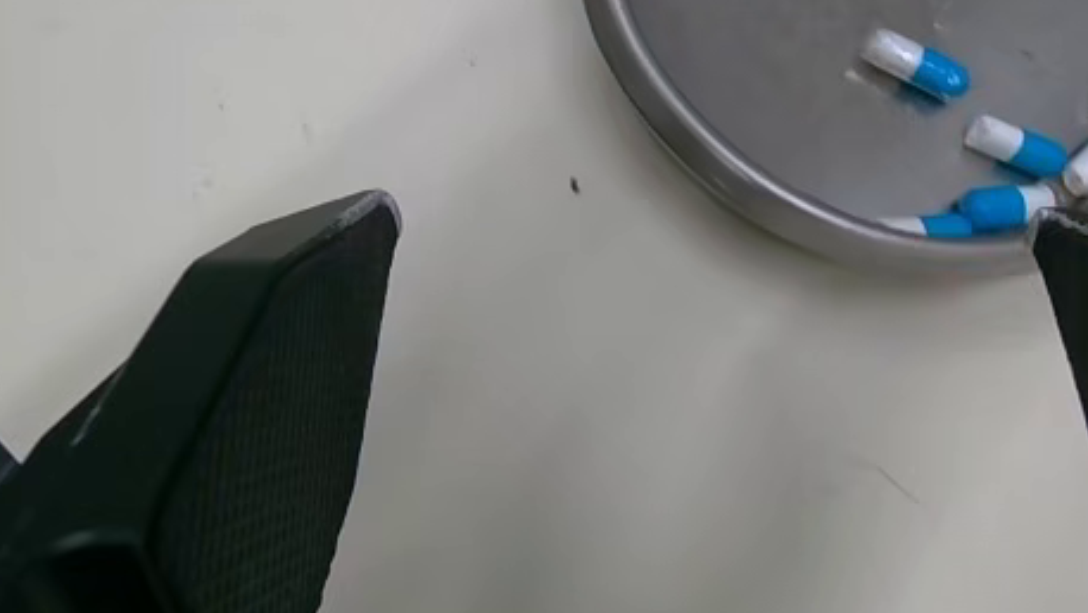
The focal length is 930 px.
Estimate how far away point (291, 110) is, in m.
0.155
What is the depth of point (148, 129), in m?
0.150
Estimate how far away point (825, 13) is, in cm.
17.8
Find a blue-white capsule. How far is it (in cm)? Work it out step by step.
Position in the image: (889, 53)
Endpoints: (867, 40), (967, 90)
Span in pixels = sqrt((967 - 867)^2 + (90 - 40)^2) = 112 px
Actual span: about 2.1 cm
Depth = focal length * actual span / span in pixels = 930 * 2.1 / 112 = 17.4 cm
